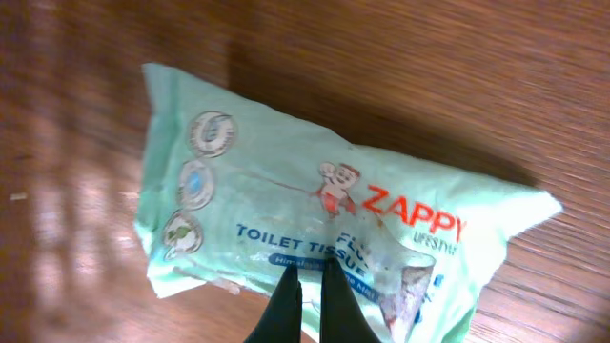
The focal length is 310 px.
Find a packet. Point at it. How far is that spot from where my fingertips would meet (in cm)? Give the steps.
Where the fingertips would meet: pixel (303, 281), depth ≈ 9.5 cm
Packet: pixel (270, 196), depth ≈ 9.9 cm
Forward = object depth − fingertip depth = 9.9 − 9.5 = 0.4 cm
Right of the fingertips ≈ -1.0 cm
Down from the fingertips ≈ -2.6 cm
Straight-line distance = √(forward² + right² + down²) = √(0.4² + (-1.0)² + (-2.6)²) = 2.8 cm
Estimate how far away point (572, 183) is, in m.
0.10
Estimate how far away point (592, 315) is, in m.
0.11
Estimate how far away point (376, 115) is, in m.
0.11
